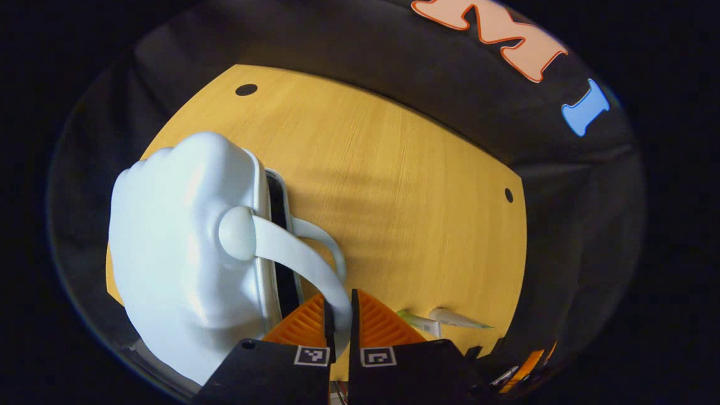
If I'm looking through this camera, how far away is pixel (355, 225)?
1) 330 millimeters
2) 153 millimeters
1
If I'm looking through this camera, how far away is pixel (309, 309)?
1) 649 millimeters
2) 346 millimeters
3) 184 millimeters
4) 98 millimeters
4
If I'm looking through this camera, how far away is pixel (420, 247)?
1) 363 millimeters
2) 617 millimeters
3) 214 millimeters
1
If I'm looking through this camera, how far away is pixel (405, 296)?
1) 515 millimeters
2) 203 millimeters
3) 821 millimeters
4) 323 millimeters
4
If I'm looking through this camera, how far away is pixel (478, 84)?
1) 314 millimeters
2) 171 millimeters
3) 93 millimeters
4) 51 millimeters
1
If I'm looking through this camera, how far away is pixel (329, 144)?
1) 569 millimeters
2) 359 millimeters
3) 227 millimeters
2
